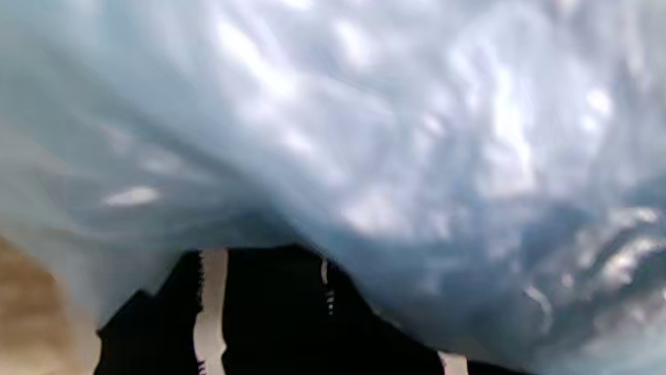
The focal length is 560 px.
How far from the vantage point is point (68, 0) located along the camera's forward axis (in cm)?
8.1

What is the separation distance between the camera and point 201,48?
8.4 centimetres

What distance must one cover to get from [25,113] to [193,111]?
1.05 inches

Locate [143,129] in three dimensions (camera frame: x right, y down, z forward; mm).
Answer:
(-29, -9, 91)

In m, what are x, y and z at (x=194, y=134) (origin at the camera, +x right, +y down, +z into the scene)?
(-0.021, -0.008, 0.090)

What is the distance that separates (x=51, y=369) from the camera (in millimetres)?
160

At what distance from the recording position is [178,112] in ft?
0.290

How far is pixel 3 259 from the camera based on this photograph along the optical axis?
0.130 m

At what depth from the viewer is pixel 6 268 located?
13.2 centimetres

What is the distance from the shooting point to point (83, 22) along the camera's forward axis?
8.3 centimetres

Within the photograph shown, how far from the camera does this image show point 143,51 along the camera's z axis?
0.277ft

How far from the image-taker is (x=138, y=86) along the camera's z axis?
0.087 m

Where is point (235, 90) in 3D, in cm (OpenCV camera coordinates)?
(-1.5, -1.5, 8.6)
